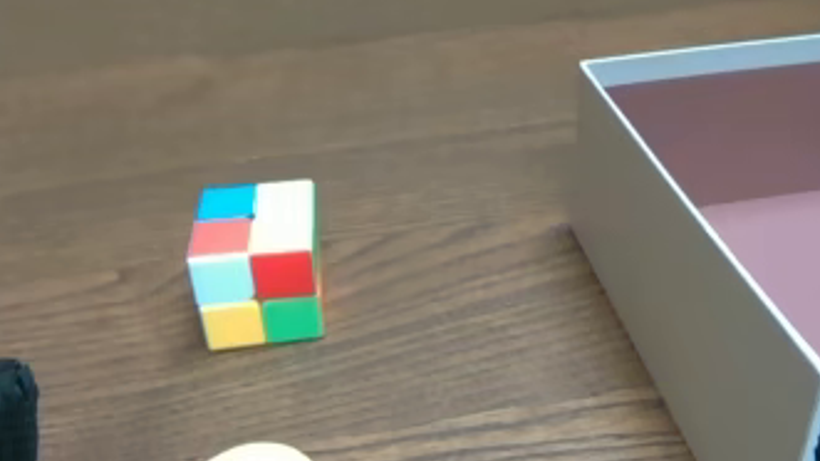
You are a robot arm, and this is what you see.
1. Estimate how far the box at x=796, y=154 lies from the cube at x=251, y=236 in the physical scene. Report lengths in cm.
27.4 centimetres
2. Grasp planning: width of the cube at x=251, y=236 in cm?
5.0 centimetres
